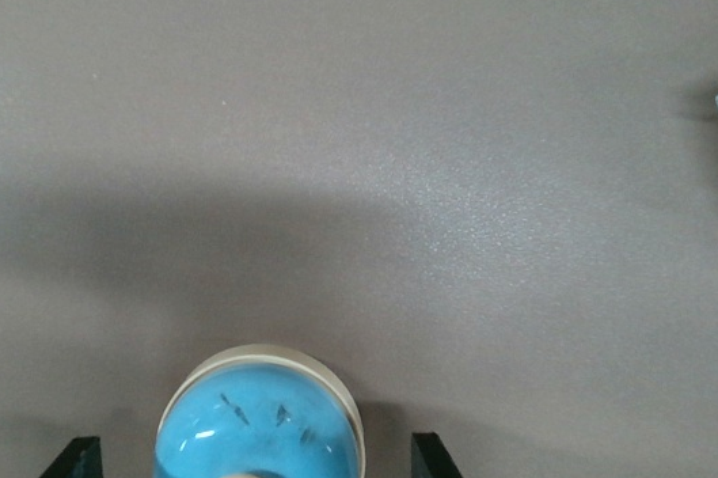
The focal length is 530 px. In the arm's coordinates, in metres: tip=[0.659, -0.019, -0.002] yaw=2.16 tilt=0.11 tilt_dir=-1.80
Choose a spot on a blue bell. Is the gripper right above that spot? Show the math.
Blue bell: at (258, 474)
Spot straight below the gripper: (256, 444)
Error right in the picture: about 0.004 m
Error up in the picture: about 0.004 m
Picture right, in the arm's axes = (cos(yaw), sin(yaw)) = (cos(2.16), sin(2.16)) = (-0.556, 0.831)
Picture up, in the arm's axes = (-sin(yaw), cos(yaw)) = (-0.831, -0.556)
Move = error right * picture right + error up * picture up = 0.004 * (-0.556, 0.831) + 0.004 * (-0.831, -0.556) = (-0.006, 0.001) m
Goal = tip + move = (0.659, -0.019) + (-0.006, 0.001) = (0.653, -0.018) m
Distance to move = sqrt((-0.006)^2 + 0.001^2) = 0.006 m
Lined up (within 0.02 m)? 0.006 < 0.02, so yes
